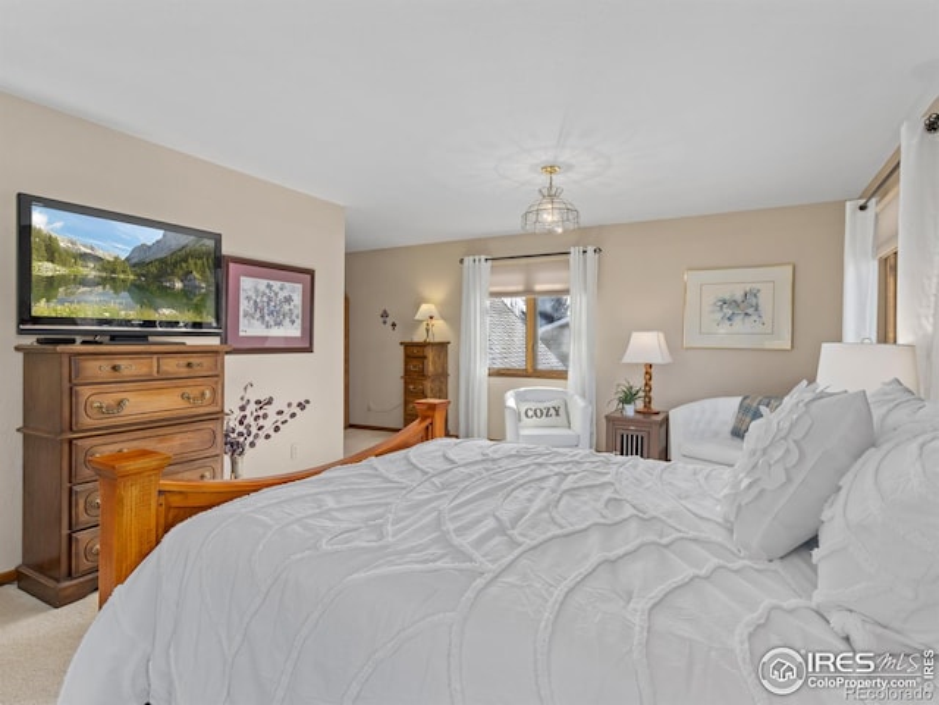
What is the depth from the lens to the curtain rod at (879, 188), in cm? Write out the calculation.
Edge pixels: (899, 163), (859, 210)
Actual span across the line of sight ≈ 42.6 cm
Apparent span = √((899 − 859)² + (210 − 163)²) = 62 px
Focal length ≈ 520 px
Distance = focal length × actual span ÷ apparent span = 520 × 42.6 ÷ 62 = 357.3 cm
